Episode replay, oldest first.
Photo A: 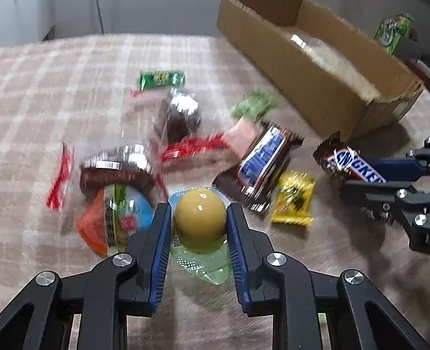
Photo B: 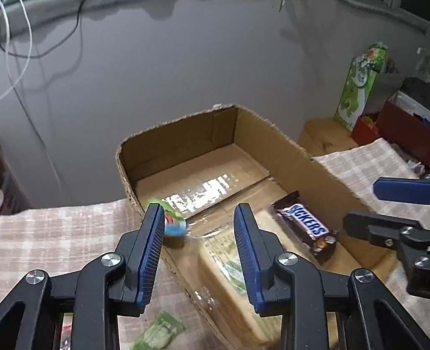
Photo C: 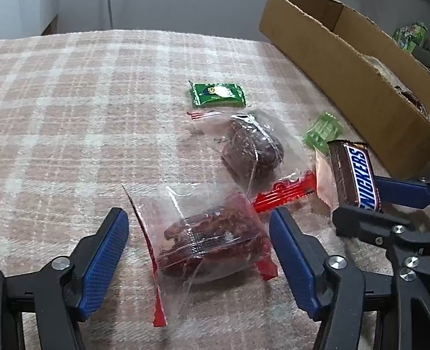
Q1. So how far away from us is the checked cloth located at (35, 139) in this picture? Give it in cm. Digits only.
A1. 14.1

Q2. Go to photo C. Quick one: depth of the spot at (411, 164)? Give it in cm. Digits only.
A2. 17.0

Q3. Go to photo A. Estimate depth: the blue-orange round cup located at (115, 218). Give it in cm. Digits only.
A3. 13.3

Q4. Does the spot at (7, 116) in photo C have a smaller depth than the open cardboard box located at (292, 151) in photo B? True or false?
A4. True.

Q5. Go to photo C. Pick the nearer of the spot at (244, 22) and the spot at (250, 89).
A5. spot at (250, 89)

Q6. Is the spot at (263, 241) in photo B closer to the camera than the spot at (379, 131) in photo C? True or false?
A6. True.

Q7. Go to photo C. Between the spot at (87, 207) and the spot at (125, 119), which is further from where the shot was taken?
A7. spot at (125, 119)

